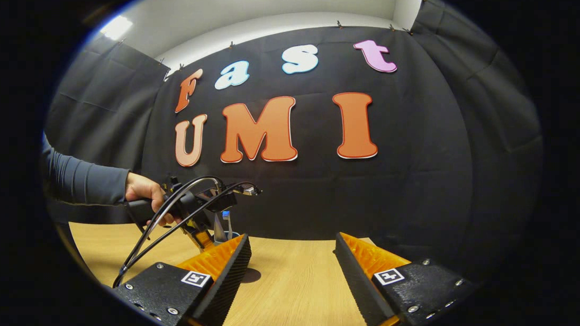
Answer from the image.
Comparing how far point (269, 96) and point (393, 106) are from the camera, the farther is point (269, 96).
Point (200, 153) appears at a camera distance of 32.2 inches.
In camera coordinates, point (355, 195) has a depth of 23.1 inches.
Weighing point (217, 128) against point (275, 162) for camera distance, the nearer is point (275, 162).
